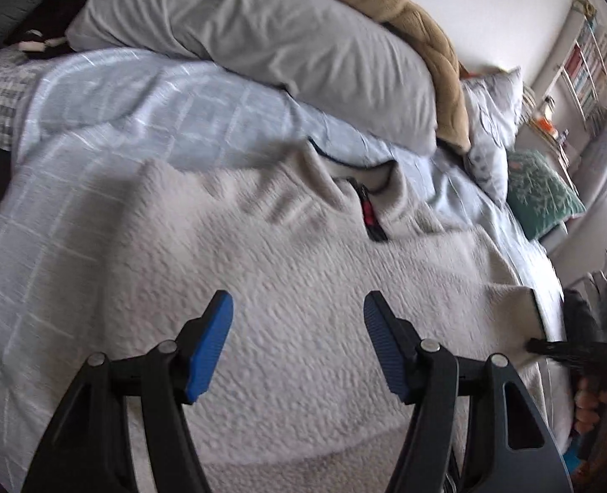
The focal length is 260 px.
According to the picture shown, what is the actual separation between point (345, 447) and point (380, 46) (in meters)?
0.58

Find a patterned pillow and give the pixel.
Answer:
(493,125)

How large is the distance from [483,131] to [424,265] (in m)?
0.52

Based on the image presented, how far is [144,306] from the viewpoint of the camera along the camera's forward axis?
14.2 centimetres

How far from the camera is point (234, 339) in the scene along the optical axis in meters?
0.16

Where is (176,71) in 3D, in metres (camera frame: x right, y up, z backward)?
(-0.192, 0.262, -0.285)

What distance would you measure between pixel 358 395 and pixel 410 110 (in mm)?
483

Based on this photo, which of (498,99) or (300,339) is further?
(498,99)

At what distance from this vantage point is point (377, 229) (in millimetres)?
305

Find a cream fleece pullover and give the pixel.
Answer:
(266,268)

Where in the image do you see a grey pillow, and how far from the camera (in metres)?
(266, 37), 0.318 metres

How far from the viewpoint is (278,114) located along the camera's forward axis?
1.134 ft

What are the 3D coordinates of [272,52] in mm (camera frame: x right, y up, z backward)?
(-51, 321, -335)

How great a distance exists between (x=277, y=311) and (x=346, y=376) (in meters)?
0.07

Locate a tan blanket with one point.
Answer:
(413, 21)

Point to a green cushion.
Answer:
(538, 197)

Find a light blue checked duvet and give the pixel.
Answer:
[98,133]

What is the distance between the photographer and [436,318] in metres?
0.24

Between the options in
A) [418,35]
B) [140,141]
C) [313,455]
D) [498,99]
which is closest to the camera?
[313,455]

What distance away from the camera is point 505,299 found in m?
0.28

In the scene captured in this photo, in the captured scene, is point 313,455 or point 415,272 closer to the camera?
point 313,455

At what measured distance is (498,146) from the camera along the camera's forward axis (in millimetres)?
522

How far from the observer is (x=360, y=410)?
0.16 m
